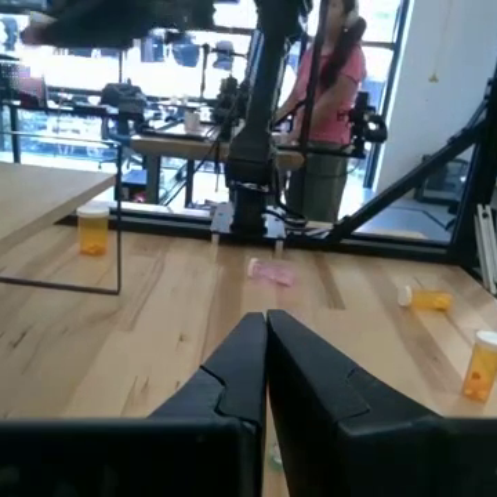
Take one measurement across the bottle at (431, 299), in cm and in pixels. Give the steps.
True size ≈ 6.8 cm
Edge pixels: (399, 295), (452, 302)
Apparent size = √((452 − 399)² + (302 − 295)²) = 53 px
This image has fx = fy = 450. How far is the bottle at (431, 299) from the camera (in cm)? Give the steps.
Distance from the camera = focal length × true size / apparent size = 450 × 6.8 / 53 = 57.7 cm
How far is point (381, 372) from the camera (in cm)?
43.6
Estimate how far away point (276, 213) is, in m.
0.808
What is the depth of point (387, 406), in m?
0.060
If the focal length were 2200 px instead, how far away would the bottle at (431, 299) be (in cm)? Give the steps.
Distance from the camera = focal length × true size / apparent size = 2200 × 6.8 / 53 = 282.3 cm
